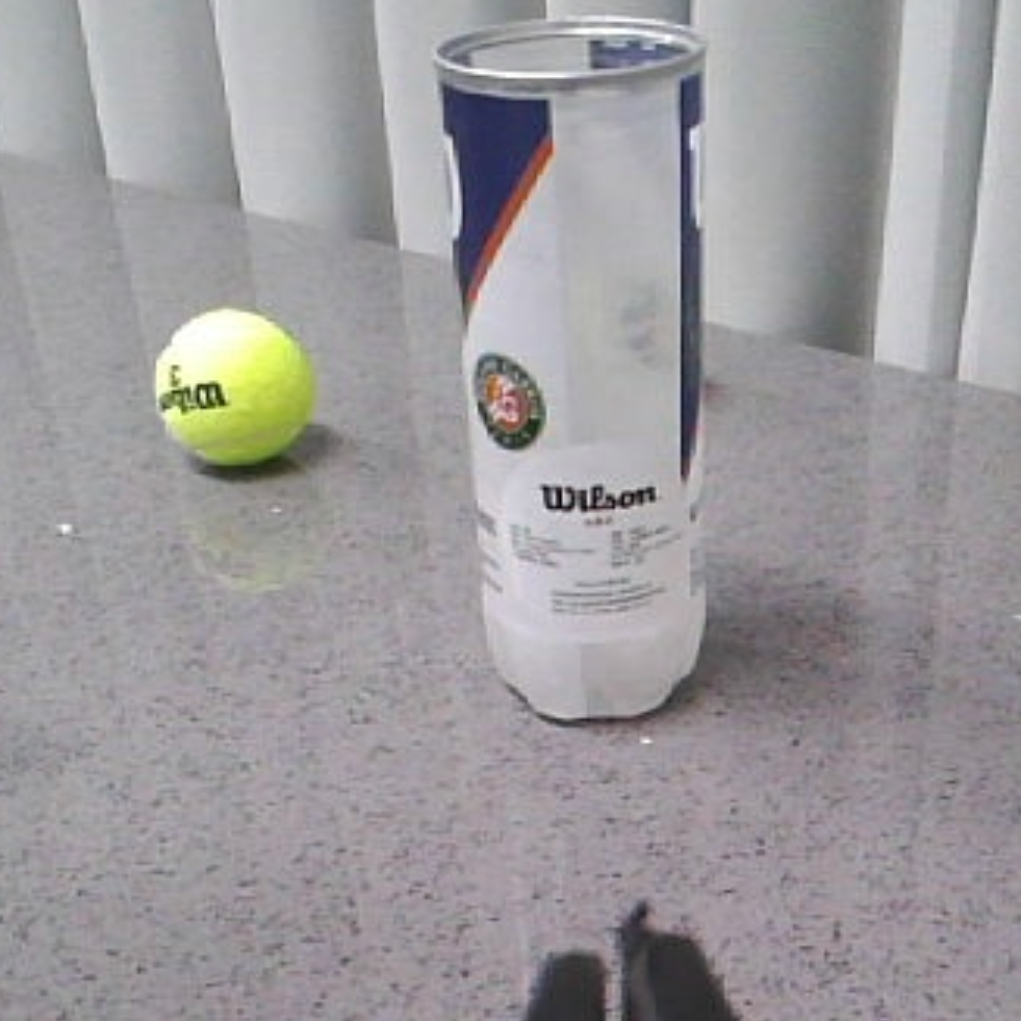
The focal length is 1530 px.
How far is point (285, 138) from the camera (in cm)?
100.0
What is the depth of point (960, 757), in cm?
48.9
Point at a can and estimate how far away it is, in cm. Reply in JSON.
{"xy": [585, 366], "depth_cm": 43.9}
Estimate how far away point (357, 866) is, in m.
0.451
